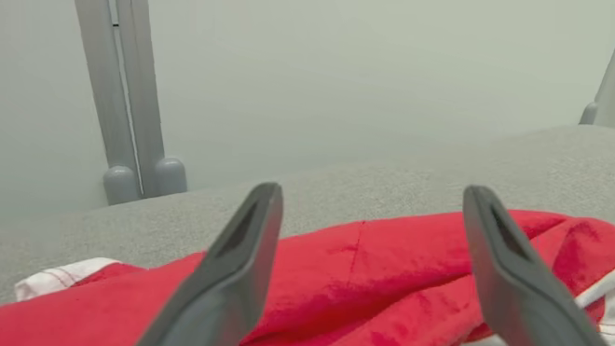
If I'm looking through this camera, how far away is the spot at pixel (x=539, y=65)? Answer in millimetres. 875 millimetres.
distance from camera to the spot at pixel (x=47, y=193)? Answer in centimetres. 64.4 centimetres from the camera.
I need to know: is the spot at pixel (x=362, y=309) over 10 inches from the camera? no
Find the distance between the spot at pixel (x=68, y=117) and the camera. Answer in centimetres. The camera is 60.5 centimetres from the spot at pixel (x=68, y=117).
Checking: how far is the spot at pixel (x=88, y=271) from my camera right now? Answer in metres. Depth: 0.244 metres.
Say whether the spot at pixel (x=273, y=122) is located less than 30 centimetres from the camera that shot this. no
